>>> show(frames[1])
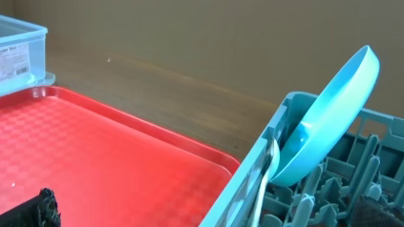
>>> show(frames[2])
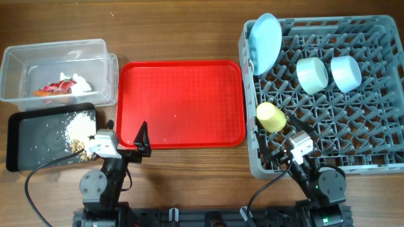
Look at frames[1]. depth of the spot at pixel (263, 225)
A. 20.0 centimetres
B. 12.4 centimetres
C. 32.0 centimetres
C
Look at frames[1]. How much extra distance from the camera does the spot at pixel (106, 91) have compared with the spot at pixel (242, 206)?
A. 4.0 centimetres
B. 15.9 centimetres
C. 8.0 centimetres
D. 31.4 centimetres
D
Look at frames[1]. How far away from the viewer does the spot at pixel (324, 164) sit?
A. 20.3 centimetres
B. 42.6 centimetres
B
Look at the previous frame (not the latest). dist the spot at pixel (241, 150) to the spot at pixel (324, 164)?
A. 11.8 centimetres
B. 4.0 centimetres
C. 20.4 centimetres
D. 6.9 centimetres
A
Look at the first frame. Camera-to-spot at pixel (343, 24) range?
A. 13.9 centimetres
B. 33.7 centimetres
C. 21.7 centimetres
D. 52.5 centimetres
D
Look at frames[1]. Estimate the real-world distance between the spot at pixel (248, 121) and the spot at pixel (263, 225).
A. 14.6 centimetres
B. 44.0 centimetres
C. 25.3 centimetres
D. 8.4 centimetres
C
